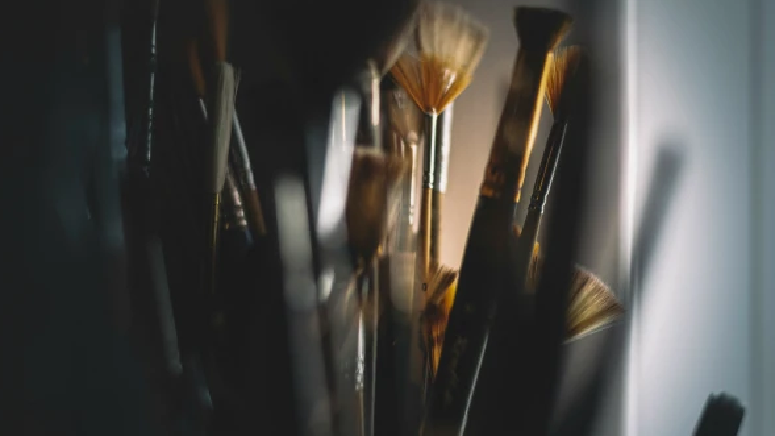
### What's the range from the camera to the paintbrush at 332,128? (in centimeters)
34.0 cm

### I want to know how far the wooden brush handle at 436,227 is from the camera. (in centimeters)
36.7 cm

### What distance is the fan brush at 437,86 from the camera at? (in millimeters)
358 mm

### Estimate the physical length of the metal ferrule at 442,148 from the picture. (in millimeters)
28 mm

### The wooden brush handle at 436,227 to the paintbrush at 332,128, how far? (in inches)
2.0 in

